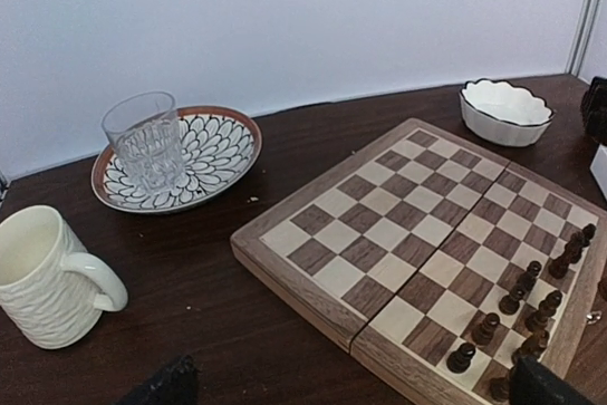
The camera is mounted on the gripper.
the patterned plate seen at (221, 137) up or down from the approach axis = down
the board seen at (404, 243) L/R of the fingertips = right
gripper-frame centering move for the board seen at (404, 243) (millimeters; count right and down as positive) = (42, 88)
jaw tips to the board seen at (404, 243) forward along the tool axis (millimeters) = 207
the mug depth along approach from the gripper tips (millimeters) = 98
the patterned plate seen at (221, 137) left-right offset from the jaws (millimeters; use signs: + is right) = -171
